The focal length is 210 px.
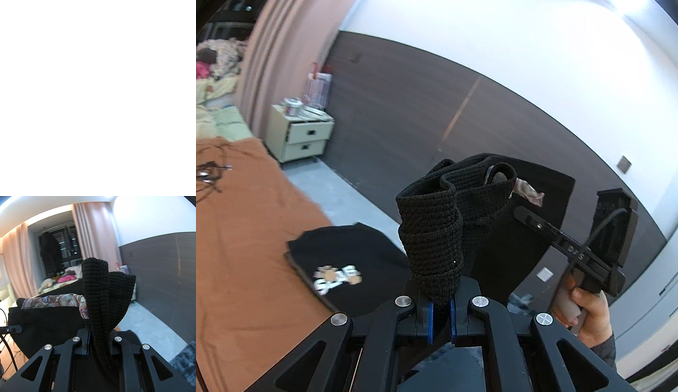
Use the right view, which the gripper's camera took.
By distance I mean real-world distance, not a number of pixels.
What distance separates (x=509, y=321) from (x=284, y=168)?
161.9cm

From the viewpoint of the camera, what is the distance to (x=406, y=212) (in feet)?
0.255

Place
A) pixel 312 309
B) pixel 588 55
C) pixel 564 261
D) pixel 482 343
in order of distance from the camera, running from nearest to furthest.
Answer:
pixel 482 343, pixel 312 309, pixel 588 55, pixel 564 261

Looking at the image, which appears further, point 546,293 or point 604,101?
point 546,293

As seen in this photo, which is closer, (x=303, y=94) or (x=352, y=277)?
(x=352, y=277)

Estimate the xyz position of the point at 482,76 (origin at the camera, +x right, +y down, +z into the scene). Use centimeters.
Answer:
(23.8, -64.4, 96.2)

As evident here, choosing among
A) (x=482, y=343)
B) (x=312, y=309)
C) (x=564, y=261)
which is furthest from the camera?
(x=564, y=261)

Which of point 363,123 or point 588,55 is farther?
point 363,123

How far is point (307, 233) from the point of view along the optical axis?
44.0 centimetres

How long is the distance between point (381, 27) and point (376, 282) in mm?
1489

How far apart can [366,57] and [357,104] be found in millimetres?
345

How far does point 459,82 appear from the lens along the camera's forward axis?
3.309 feet

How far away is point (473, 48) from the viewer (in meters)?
0.925

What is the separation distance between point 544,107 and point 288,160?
5.420 feet

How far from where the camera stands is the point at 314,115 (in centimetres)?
116.4

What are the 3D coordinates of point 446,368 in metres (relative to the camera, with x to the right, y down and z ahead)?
(0.030, 0.559, 0.503)

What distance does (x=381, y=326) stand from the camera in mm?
62

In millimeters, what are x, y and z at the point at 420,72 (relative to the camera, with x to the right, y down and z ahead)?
(-98, -720, 1053)

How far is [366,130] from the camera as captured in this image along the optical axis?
1269mm

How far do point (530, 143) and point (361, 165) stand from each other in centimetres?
107.7

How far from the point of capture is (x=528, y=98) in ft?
3.047

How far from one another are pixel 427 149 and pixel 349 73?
829 mm

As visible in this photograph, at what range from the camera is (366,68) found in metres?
1.150
